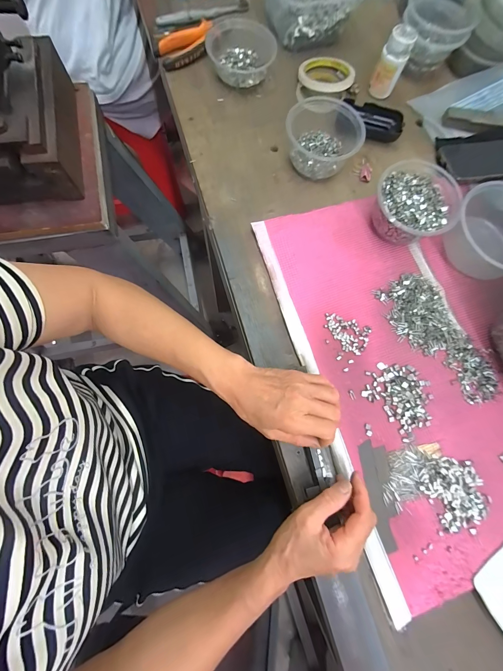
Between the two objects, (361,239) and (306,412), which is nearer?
(306,412)

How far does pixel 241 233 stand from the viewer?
431 mm

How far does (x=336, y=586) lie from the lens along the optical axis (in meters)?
0.326

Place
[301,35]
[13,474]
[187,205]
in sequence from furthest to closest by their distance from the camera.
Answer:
[187,205] > [301,35] > [13,474]

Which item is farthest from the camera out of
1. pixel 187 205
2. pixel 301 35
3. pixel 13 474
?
pixel 187 205

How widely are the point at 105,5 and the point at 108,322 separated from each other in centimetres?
76.6

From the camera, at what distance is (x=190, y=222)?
119.2 cm

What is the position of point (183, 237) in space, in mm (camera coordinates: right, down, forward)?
(-243, -353, 1013)

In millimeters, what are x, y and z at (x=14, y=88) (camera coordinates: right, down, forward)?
(-330, -345, 394)

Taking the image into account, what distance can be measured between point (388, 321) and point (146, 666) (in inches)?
18.41

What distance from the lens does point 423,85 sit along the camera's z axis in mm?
543

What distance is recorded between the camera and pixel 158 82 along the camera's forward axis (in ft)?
2.339

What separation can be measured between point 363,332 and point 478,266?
204mm

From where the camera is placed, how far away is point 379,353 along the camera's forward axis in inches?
15.35

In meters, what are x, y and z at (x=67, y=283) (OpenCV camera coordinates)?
(-0.197, -0.056, 0.302)

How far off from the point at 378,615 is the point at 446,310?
0.388m

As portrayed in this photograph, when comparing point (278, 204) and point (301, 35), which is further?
point (301, 35)

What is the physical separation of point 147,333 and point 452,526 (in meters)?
0.427

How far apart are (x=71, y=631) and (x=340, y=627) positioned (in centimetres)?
27.3

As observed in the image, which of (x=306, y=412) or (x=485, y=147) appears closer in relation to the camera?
(x=306, y=412)

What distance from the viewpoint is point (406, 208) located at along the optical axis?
1.251ft

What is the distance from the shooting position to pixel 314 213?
438 millimetres

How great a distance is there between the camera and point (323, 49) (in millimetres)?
533
